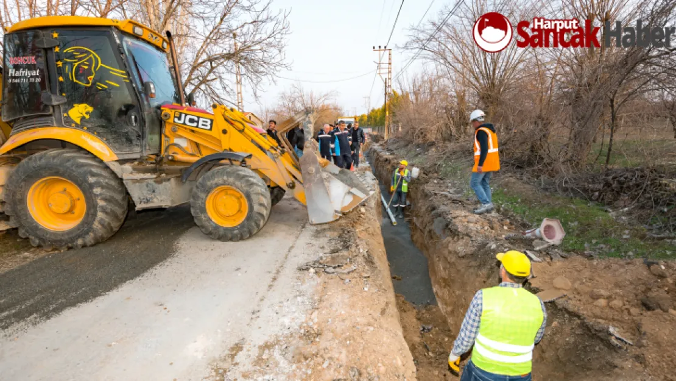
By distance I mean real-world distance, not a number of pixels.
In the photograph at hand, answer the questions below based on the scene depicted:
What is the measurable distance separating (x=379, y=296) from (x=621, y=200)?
4.29 metres

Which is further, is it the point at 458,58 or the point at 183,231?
the point at 458,58

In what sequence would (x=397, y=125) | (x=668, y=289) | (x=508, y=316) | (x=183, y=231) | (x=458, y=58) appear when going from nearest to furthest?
(x=508, y=316) < (x=668, y=289) < (x=183, y=231) < (x=458, y=58) < (x=397, y=125)

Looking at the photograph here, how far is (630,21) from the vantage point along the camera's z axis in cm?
588

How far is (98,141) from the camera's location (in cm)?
451

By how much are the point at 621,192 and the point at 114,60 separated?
7627mm

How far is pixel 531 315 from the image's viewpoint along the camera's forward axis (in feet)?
6.91

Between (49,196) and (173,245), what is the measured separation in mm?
1692

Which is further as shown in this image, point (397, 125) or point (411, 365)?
point (397, 125)

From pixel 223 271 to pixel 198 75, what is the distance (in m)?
6.79

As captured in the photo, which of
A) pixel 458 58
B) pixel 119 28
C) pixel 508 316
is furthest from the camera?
pixel 458 58

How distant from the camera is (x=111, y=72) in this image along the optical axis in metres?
4.47

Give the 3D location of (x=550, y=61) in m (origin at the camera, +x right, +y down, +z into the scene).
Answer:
(4.65, -2.81, 7.46)

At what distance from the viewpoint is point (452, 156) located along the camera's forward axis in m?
10.9

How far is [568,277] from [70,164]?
6151mm

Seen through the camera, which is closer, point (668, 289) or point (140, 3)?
point (668, 289)

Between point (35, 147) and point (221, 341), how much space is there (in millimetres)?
4064

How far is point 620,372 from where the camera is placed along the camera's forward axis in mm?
2730

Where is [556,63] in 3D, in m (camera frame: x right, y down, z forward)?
(4.58, -2.66, 7.14)

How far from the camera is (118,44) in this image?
4422mm

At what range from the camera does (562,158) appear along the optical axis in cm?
680

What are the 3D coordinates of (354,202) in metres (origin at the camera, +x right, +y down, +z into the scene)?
(0.25, 0.18, 5.20)

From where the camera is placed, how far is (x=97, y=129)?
456cm
